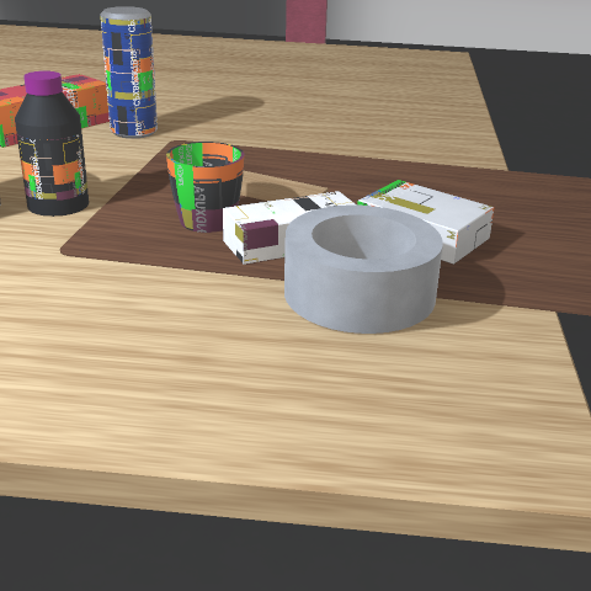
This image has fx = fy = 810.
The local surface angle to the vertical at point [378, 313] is 0 degrees.
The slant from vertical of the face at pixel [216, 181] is 5 degrees.
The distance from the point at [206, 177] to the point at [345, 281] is 18.3 centimeters.
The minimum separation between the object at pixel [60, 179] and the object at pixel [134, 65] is 16.3 centimeters.
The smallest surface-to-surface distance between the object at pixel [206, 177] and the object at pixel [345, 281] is 8.9 centimeters.
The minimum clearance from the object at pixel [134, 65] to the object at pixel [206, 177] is 21.0 centimeters.
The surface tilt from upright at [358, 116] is 90 degrees.
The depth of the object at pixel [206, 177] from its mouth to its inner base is 5.6 centimeters.
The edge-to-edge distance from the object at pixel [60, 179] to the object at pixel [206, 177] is 8.3 centimeters.
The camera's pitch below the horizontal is 29 degrees.
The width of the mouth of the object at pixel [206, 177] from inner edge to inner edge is 6.0 centimeters.
